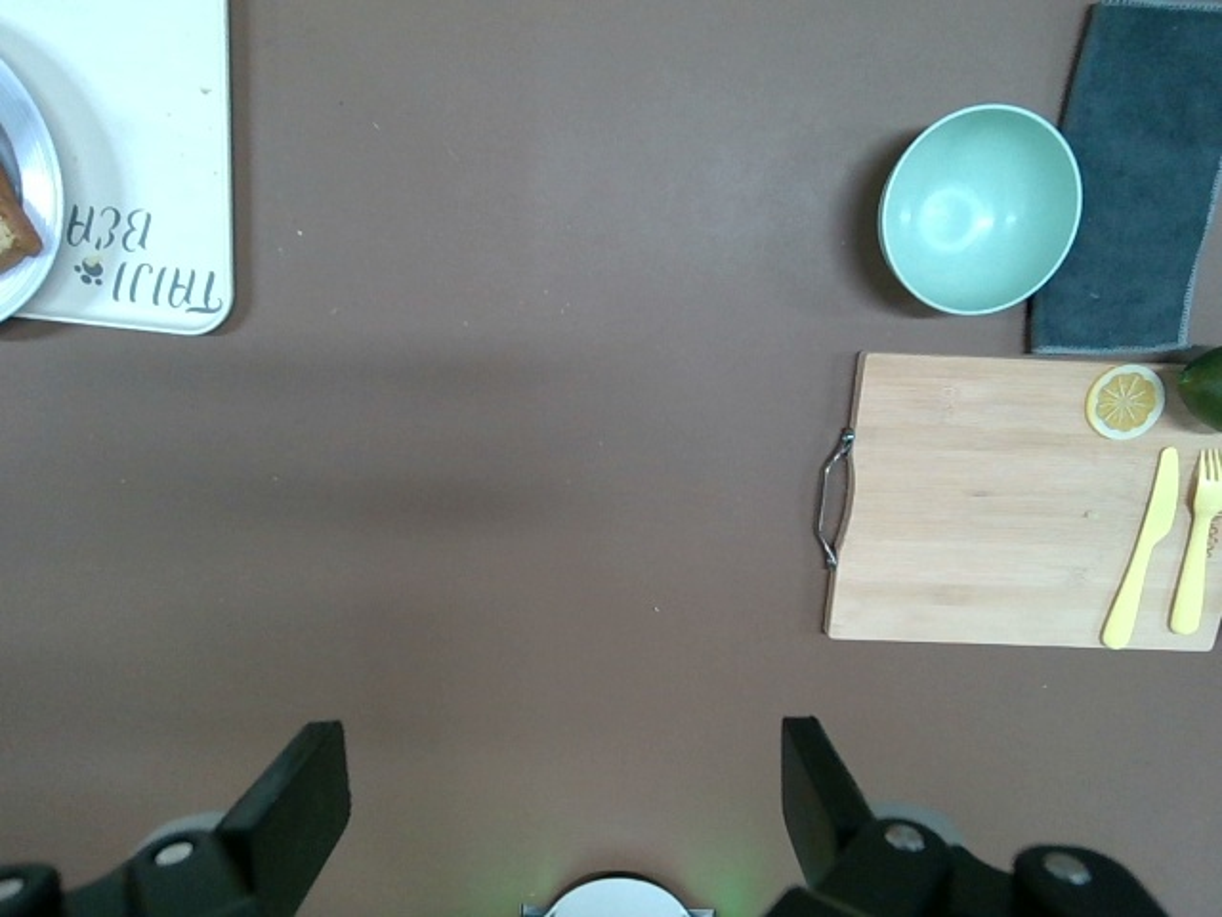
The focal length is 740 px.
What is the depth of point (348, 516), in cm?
59.0
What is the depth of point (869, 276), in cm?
54.9
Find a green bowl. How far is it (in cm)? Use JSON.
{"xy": [982, 199], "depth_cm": 52.3}
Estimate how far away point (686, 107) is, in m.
0.518
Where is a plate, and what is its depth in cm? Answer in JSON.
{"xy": [44, 190], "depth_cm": 52.4}
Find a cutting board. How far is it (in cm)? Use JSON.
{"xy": [995, 514], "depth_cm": 58.7}
